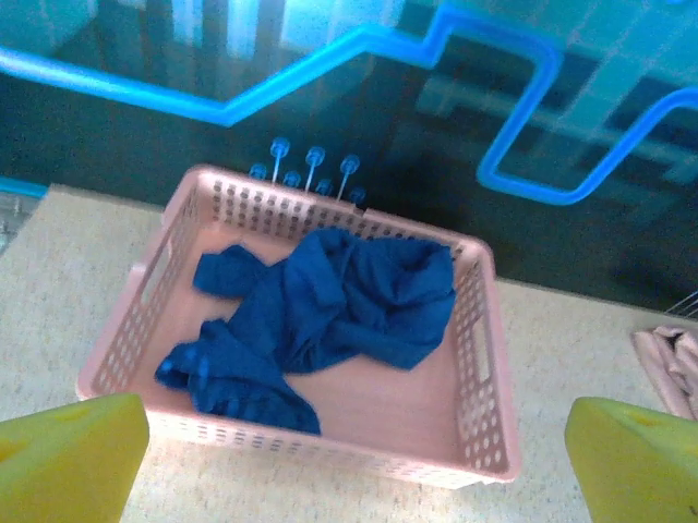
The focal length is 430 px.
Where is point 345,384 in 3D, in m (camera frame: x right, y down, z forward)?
(-0.004, 0.124, 0.426)

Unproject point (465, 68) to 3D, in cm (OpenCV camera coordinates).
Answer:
(9.9, -16.5, 36.1)

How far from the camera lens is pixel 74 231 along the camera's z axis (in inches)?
17.49

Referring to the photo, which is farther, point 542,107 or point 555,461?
point 555,461

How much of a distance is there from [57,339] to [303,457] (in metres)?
0.243

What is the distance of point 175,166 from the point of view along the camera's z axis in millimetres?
452

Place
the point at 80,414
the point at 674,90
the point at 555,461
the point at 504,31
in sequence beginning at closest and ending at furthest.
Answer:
1. the point at 80,414
2. the point at 504,31
3. the point at 674,90
4. the point at 555,461

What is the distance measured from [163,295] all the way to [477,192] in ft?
1.120

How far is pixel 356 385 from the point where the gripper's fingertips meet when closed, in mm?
348

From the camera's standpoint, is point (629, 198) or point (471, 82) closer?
point (471, 82)

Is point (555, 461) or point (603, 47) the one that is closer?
point (603, 47)

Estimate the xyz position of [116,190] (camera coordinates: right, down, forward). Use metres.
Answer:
(-0.266, -0.081, 0.481)

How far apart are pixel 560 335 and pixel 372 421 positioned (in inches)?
11.30

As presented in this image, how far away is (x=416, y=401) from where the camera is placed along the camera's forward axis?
0.435m

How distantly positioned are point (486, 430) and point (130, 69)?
1.479 ft

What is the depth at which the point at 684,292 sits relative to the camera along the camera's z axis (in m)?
0.585

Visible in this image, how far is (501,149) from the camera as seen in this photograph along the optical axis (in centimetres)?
42.2

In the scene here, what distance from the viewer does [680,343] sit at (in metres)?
0.534

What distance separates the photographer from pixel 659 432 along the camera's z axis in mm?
72

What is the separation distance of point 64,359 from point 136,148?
0.708ft

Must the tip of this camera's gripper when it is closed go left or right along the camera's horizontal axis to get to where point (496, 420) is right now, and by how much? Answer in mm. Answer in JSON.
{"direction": "right", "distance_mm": 126}

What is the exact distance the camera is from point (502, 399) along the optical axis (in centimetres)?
37.0

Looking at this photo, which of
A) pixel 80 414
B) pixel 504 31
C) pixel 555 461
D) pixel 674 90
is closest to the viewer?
pixel 80 414

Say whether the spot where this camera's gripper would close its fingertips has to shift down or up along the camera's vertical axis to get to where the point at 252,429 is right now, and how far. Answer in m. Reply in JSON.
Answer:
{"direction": "down", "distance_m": 0.086}

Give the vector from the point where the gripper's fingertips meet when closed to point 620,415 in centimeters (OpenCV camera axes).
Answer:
(4.9, -0.6, -1.5)

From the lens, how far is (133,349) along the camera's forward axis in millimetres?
354

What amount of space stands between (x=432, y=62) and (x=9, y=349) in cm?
43.8
